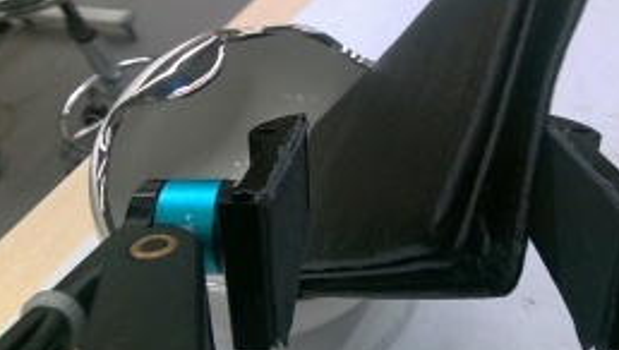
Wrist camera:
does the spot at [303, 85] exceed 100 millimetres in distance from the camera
Yes.
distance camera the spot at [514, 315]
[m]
0.236
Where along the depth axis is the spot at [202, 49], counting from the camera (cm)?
21.6
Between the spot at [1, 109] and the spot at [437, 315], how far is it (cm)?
163.1
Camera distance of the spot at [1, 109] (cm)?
156.6
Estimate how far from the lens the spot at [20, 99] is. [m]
1.578
